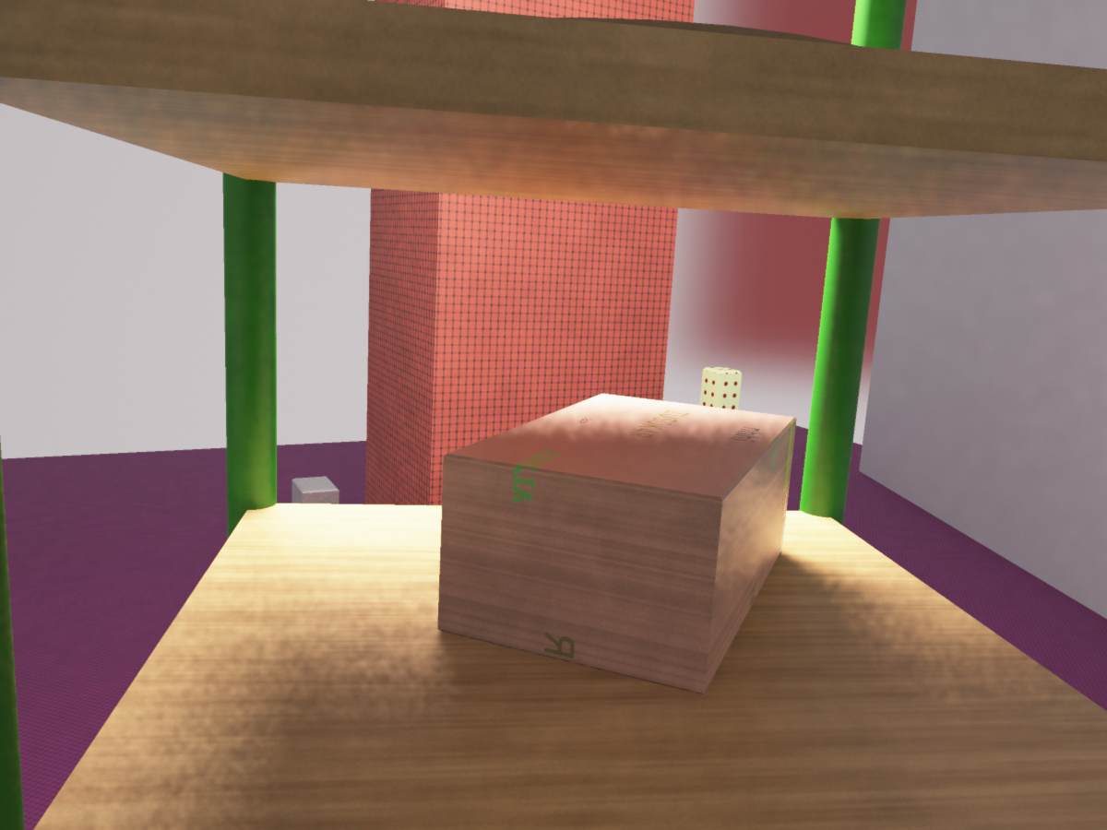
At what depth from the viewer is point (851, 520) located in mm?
3777

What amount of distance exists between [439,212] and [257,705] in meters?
1.16

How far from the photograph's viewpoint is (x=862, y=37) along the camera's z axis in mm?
384

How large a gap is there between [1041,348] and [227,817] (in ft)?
11.70

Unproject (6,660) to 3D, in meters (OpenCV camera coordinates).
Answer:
(-0.086, 0.039, 0.140)

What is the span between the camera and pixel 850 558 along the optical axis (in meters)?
0.36

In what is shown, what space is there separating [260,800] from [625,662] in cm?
10.4

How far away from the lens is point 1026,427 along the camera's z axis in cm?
330.1

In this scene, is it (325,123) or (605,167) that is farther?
(605,167)

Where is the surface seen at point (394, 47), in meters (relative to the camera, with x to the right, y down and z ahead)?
(-0.023, -0.054, 0.130)

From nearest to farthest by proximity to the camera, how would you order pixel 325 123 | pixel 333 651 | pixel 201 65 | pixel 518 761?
pixel 201 65
pixel 325 123
pixel 518 761
pixel 333 651

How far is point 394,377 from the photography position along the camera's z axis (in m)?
1.54

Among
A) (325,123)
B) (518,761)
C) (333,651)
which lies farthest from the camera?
(333,651)

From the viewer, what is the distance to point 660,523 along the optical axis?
242mm

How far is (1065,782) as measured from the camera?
0.21m

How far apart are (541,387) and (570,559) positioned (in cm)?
119.8

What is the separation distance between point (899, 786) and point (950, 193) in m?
0.15

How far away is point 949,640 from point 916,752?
0.08 metres

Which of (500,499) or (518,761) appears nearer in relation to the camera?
(518,761)

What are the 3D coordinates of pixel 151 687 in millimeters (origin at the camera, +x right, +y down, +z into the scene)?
(-105, 71, 233)

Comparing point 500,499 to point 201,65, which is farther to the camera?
point 500,499

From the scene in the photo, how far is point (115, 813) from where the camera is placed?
0.599ft

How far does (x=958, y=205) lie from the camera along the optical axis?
27.3 cm
